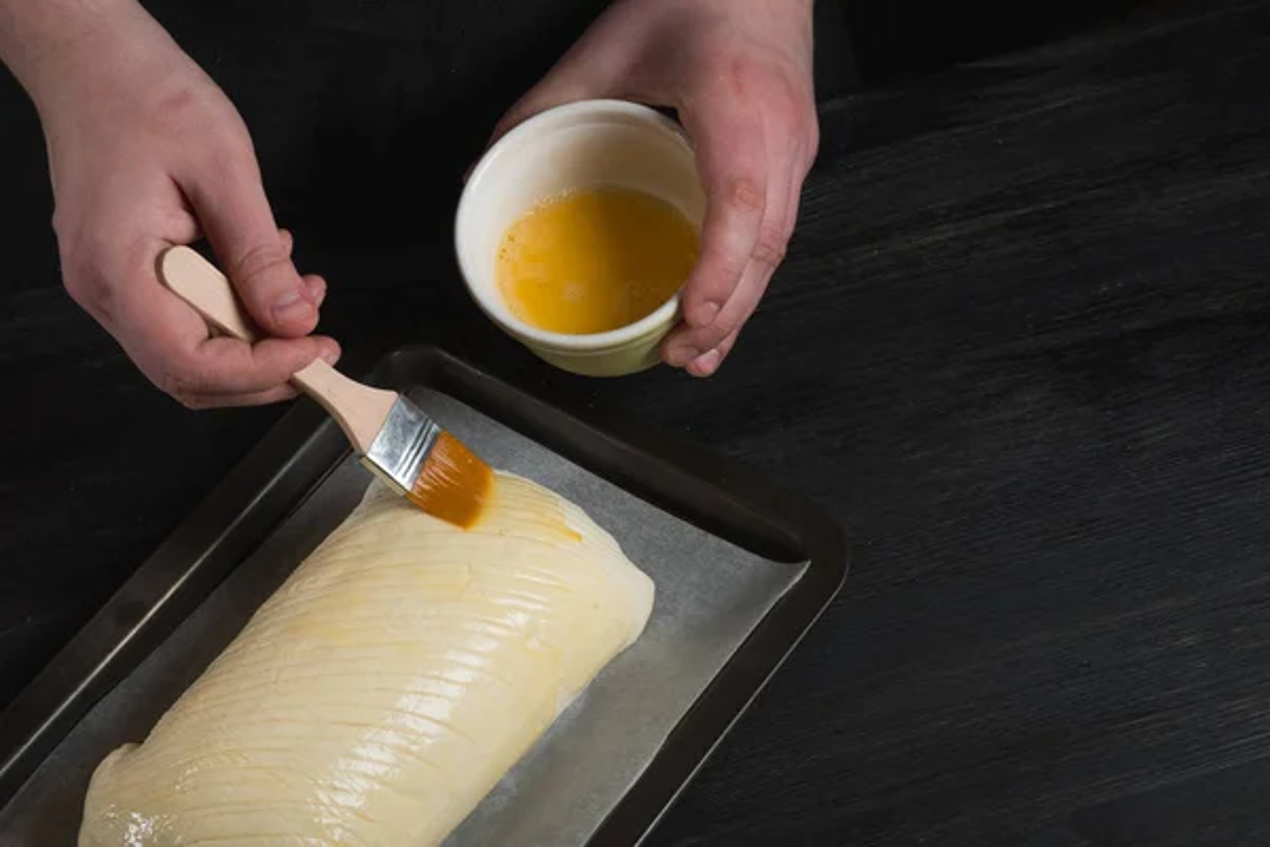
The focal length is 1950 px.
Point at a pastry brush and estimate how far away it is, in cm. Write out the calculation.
Position in the image: (354, 405)
Edges: (164, 257), (481, 507)
Apparent span = √((481 - 164)² + (507 - 257)²) = 404 px
True span ≈ 15.8 cm
Depth = focal length × true span / apparent span = 1950 × 15.8 / 404 = 76.3 cm
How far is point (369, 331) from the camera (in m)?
0.896
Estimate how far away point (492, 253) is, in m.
0.788
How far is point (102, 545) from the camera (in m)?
0.870
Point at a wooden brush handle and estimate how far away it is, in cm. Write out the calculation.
Position in the image: (240, 325)
Edges: (161, 257), (379, 426)
Apparent span = √((379 - 161)² + (426 - 257)²) = 276 px
True span ≈ 10.5 cm
Depth = focal length × true span / apparent span = 1950 × 10.5 / 276 = 74.2 cm
